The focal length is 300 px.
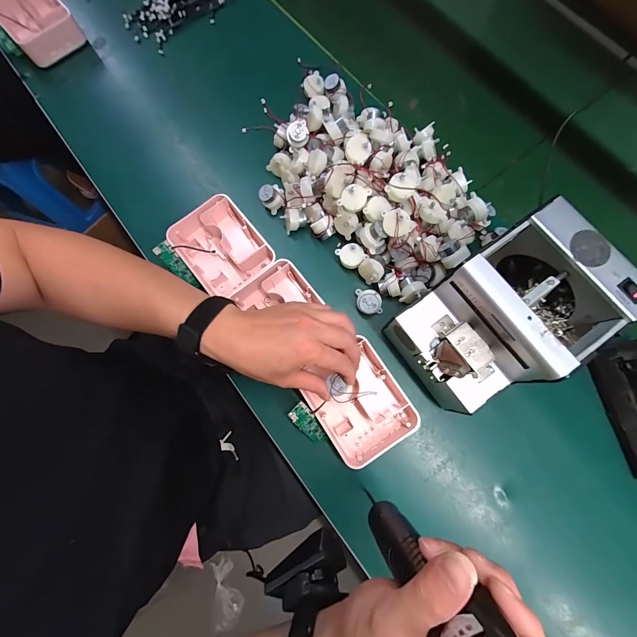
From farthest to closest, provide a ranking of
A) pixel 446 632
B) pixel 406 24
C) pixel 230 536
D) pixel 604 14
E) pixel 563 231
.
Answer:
1. pixel 406 24
2. pixel 604 14
3. pixel 230 536
4. pixel 563 231
5. pixel 446 632

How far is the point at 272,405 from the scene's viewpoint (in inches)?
15.41

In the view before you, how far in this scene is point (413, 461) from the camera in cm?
37.1

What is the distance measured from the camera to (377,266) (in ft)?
1.265

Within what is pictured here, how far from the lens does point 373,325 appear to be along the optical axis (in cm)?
41.3

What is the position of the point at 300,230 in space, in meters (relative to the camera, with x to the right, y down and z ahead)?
(-0.027, -0.126, 0.435)

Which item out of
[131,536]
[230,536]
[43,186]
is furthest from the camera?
[43,186]

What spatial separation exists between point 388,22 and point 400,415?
34.28 inches

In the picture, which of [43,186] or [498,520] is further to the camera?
[43,186]

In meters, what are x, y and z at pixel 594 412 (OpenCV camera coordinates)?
(0.362, 0.123, 0.398)

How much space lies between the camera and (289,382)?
312mm

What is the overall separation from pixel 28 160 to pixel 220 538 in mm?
1077

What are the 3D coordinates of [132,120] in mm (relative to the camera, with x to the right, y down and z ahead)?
(-350, -372, 567)

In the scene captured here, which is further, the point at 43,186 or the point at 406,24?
the point at 43,186

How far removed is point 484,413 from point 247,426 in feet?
1.182

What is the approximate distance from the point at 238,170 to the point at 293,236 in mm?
261

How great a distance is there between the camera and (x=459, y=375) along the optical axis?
0.305 meters

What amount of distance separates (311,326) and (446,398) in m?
0.190

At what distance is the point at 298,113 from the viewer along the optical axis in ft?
1.466

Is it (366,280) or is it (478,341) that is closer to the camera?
(478,341)

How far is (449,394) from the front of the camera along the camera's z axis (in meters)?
0.352

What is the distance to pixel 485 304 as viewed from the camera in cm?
27.4

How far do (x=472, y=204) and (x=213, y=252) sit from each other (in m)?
0.351
